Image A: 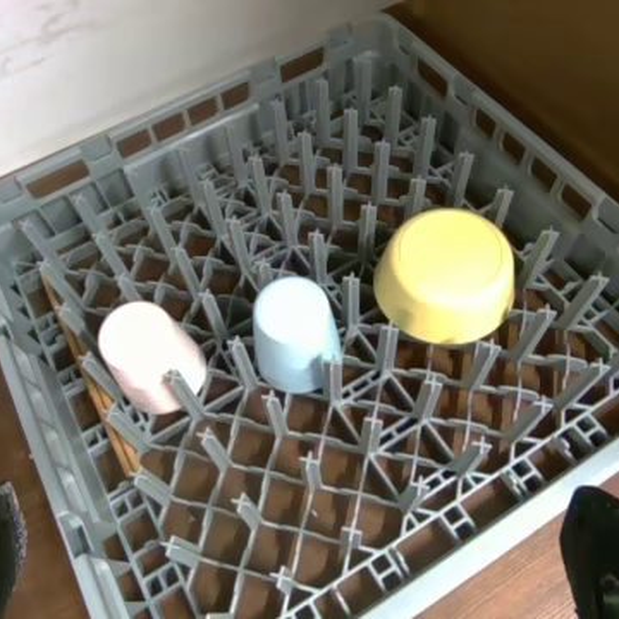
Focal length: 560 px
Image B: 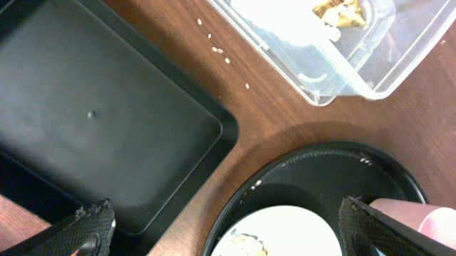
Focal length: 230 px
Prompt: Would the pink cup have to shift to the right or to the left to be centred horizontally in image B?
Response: Left.

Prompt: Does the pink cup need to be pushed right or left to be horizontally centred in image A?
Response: Right.

